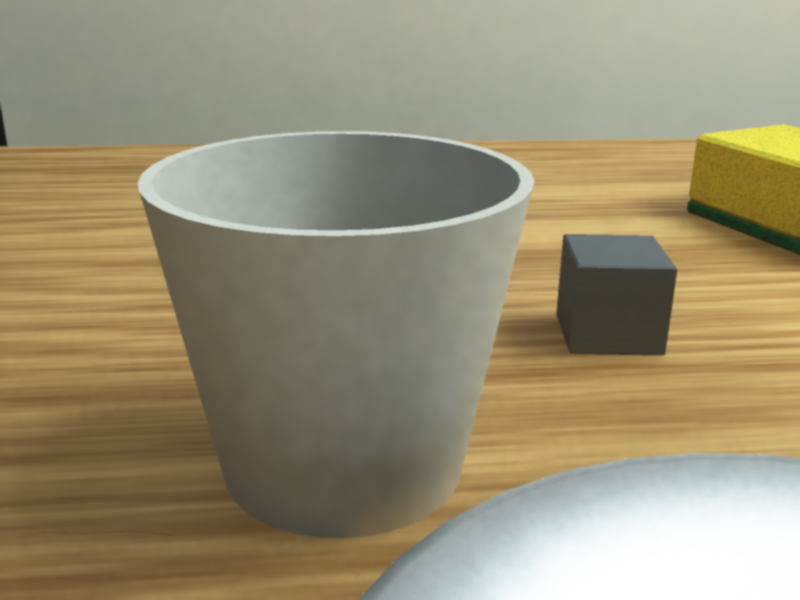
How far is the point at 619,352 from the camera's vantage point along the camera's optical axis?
288 millimetres

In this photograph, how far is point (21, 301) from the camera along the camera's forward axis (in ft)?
1.07

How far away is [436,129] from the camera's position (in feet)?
2.21

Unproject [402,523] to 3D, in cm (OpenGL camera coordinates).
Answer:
(0.1, -5.2, -20.4)

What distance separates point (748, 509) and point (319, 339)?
0.10 metres

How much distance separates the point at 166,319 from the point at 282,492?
0.437 ft

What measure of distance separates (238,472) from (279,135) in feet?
0.29

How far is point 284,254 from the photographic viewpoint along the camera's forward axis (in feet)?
0.53

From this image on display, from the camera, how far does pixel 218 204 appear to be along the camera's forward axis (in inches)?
8.80

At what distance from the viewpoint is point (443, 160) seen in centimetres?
23.0

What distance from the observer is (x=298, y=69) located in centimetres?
64.4

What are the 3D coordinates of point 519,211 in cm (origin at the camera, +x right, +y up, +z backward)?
(2.5, 1.8, -18.2)

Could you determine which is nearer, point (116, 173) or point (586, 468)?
point (586, 468)

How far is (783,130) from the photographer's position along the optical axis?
1.415 feet

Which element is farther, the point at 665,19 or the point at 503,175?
the point at 665,19

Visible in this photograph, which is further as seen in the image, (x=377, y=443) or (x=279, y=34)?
(x=279, y=34)

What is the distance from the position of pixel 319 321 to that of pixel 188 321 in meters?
0.03

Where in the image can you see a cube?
[615,294]
